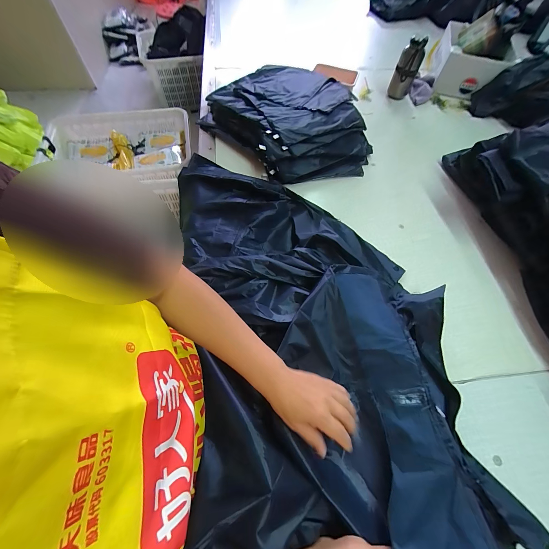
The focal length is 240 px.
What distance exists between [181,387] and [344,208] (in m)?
0.564

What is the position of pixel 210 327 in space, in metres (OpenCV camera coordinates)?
(-0.084, 0.069, 0.317)

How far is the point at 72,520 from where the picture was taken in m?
0.143

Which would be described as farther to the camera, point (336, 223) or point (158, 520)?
point (336, 223)

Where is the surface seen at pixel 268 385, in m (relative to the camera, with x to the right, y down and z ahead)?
(-0.009, 0.150, 0.328)

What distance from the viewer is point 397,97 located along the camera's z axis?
90.7cm

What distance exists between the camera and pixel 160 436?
21.2cm

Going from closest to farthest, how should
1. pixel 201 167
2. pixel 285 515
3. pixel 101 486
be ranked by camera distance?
pixel 101 486 → pixel 285 515 → pixel 201 167

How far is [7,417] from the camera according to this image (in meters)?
0.121

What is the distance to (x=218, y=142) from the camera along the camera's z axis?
0.746 metres

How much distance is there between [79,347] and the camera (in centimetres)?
17.1

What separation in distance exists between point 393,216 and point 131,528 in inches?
27.98

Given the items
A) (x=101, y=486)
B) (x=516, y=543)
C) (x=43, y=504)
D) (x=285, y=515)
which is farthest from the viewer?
(x=516, y=543)

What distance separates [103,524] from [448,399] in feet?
1.570

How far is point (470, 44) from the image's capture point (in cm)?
96.5

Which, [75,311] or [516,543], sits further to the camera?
[516,543]

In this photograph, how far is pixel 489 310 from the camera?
0.512 metres

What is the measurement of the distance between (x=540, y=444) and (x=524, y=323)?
0.745ft

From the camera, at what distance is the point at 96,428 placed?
0.511 feet

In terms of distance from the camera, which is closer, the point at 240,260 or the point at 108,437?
the point at 108,437

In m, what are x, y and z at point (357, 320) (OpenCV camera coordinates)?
(0.146, 0.081, 0.422)

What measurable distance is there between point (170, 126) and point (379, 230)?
5.016ft

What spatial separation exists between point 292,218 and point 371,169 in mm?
334
